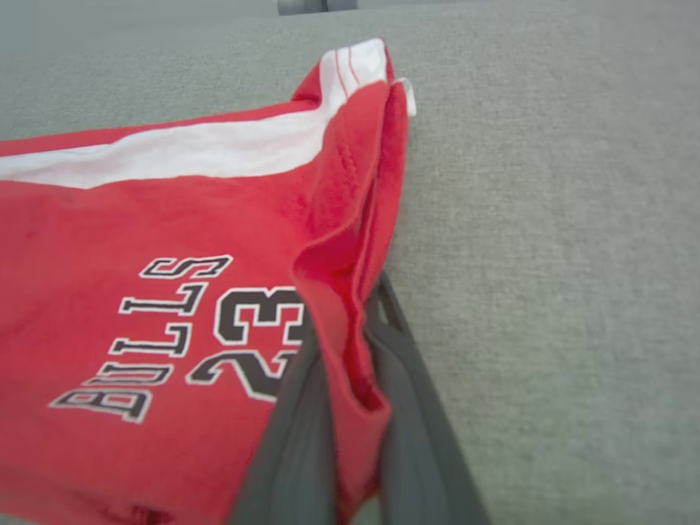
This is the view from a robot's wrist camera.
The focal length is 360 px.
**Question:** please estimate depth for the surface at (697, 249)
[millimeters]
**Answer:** 117 millimeters or so.

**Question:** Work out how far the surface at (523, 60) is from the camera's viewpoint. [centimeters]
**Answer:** 17.4 centimeters from the camera.

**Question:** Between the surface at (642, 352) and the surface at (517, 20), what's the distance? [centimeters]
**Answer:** I'd say 19.1 centimeters.

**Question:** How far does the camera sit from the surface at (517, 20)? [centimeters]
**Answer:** I'd estimate 19.7 centimeters.

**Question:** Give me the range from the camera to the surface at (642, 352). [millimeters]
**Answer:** About 105 millimeters from the camera.

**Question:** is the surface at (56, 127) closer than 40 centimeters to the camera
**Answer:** Yes.

